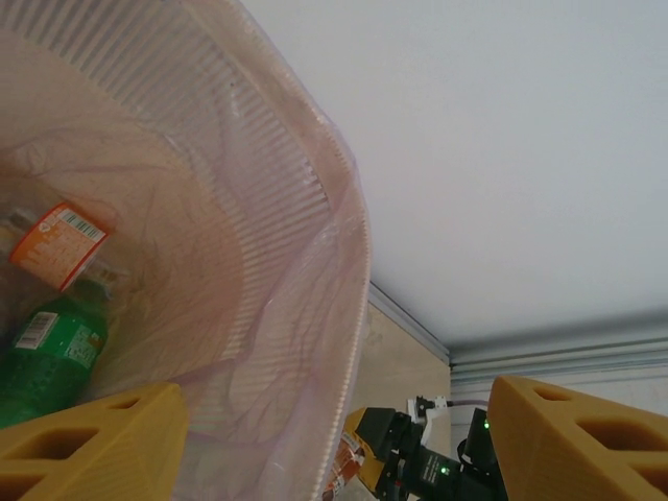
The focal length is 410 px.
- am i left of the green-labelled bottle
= nope
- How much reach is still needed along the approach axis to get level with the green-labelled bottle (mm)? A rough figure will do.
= 160
